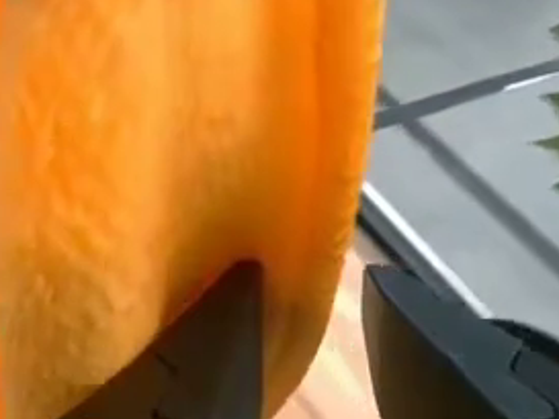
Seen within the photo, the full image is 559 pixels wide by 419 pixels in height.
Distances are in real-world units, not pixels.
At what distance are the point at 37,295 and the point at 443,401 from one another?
0.053m

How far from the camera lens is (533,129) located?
2.340 m

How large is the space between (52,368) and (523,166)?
88.50 inches

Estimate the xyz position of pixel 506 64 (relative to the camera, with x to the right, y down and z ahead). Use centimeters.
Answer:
(89.7, -57.5, 261.3)

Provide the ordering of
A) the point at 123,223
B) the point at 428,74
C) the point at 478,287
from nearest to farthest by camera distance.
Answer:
the point at 123,223 → the point at 478,287 → the point at 428,74

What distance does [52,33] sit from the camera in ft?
0.273

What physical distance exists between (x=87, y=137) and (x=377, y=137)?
2097 mm

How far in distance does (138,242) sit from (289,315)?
0.100 ft

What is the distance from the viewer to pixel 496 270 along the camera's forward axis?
1.821 m

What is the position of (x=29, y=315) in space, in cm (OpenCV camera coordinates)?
(-3.4, 1.4, 9.0)

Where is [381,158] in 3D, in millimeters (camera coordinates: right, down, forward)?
(319, -161, 2081)

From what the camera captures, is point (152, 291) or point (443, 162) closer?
point (152, 291)

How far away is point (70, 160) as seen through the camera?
8.6 centimetres

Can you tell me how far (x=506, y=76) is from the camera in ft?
8.378

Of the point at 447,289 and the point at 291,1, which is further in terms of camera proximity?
the point at 447,289

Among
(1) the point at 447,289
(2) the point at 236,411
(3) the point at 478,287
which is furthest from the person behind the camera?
(3) the point at 478,287

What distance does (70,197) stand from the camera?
8.7cm

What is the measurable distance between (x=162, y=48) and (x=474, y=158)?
2.178 meters

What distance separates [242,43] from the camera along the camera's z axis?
3.78 inches

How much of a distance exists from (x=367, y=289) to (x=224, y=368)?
39 mm

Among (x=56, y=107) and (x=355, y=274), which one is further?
(x=355, y=274)

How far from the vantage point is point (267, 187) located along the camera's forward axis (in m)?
0.103

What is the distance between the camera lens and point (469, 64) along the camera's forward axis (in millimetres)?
2562
